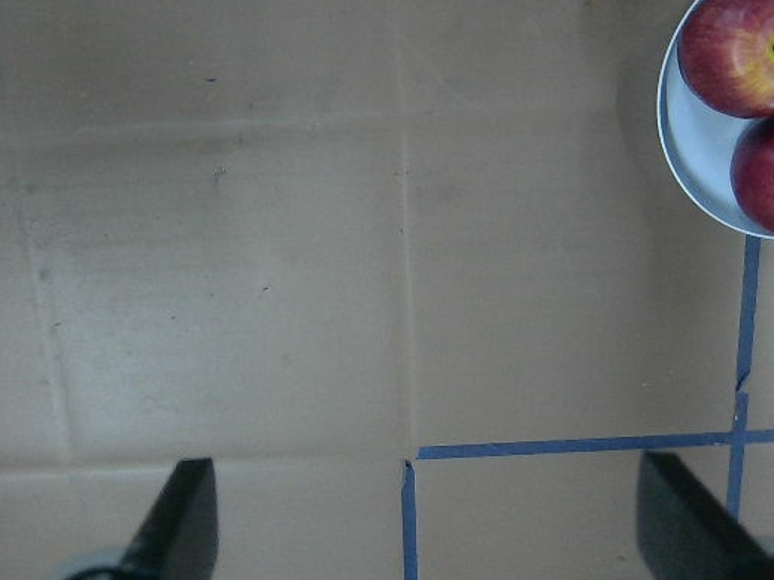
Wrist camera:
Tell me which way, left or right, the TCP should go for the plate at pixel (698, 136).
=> Right, no doubt.
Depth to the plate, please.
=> 0.434 meters or so.
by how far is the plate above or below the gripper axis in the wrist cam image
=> About 0.084 meters up.
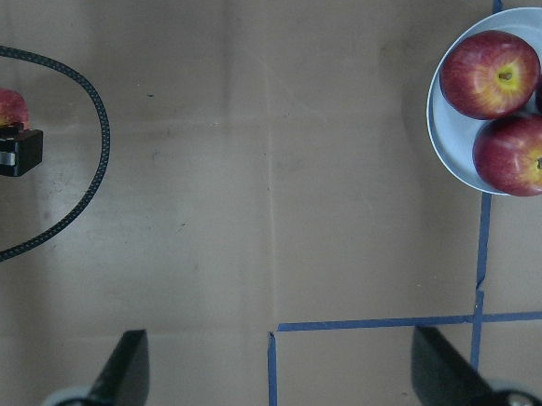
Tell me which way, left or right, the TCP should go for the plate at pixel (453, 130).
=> Right, no doubt.
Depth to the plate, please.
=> 0.438 meters or so.
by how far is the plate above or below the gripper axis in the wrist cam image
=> About 0.082 meters up.
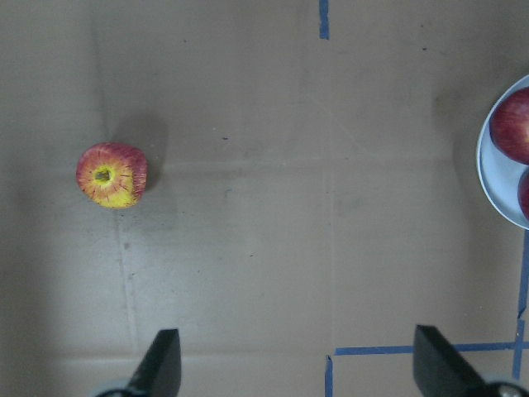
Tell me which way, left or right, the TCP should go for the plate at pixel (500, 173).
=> Right, no doubt.
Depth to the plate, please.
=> 0.426 meters or so.
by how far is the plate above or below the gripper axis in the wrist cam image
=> About 0.059 meters up.
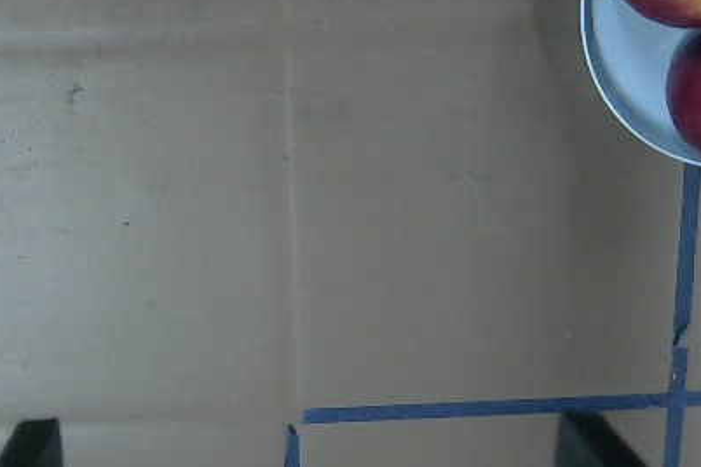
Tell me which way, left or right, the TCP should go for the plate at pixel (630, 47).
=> Right, no doubt.
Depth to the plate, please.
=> 0.439 meters or so.
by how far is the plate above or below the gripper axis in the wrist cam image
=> About 0.081 meters up.
